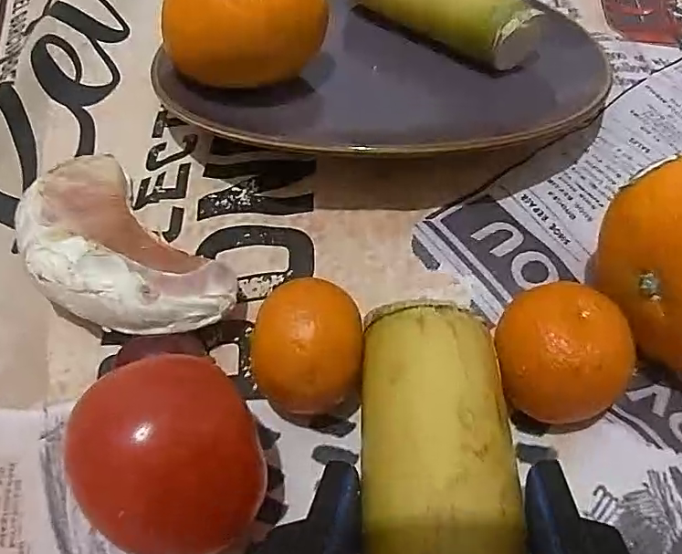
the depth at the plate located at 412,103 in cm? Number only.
21.5
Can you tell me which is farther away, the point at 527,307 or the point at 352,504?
point at 527,307
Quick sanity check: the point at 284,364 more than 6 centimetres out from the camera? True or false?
True.
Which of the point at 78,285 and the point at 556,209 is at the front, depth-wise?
point at 78,285
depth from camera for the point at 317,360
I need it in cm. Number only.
13.1
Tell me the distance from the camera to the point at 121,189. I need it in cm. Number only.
19.5
